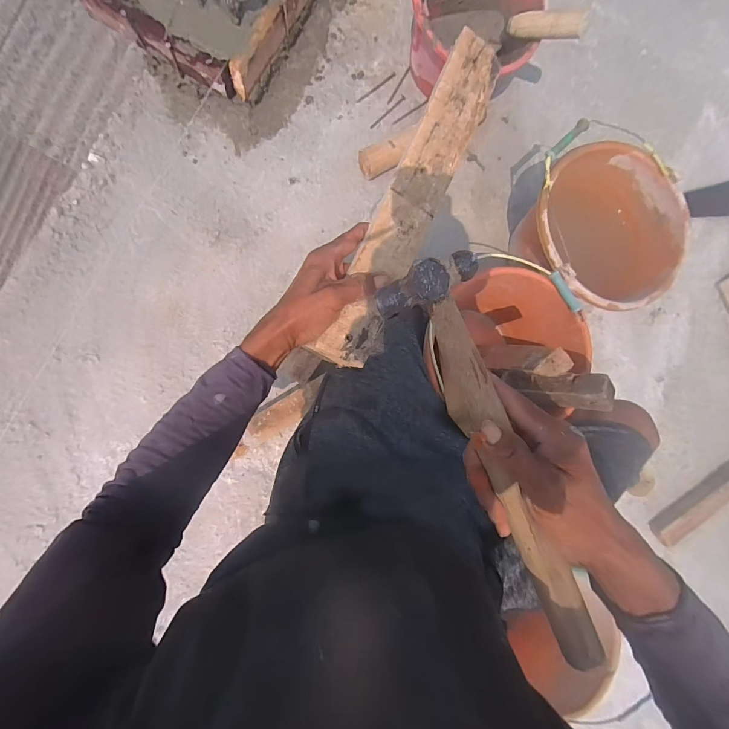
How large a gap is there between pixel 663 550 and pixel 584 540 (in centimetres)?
92.7

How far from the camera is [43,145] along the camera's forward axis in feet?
4.837

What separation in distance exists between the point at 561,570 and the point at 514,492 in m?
0.070

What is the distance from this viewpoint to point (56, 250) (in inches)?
26.75

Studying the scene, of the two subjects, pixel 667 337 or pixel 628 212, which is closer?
pixel 628 212

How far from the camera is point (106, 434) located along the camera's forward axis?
694 mm

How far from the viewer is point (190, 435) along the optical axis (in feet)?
1.072

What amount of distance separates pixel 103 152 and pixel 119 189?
0.220 feet

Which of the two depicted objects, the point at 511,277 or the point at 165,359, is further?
the point at 165,359

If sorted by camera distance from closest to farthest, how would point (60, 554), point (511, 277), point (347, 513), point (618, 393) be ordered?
point (60, 554)
point (347, 513)
point (511, 277)
point (618, 393)

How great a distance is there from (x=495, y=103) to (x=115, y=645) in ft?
3.422

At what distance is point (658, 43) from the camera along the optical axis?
836mm

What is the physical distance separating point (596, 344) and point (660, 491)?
0.389m

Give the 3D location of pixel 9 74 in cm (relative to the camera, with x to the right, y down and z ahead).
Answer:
(-141.0, -115.0, 143.5)

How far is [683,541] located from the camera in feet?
2.914

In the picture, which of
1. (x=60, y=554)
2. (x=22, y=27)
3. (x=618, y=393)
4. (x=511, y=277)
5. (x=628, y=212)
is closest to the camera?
(x=60, y=554)

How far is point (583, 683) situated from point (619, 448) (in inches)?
15.42

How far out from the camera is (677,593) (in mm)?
242

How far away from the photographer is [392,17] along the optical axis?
2.478ft

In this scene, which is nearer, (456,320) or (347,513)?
(456,320)

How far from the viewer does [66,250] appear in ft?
2.243

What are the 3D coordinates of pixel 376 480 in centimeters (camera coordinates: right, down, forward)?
(1.3, 13.1, 40.8)

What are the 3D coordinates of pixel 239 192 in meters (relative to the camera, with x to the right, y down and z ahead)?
(-0.252, -0.345, 0.725)
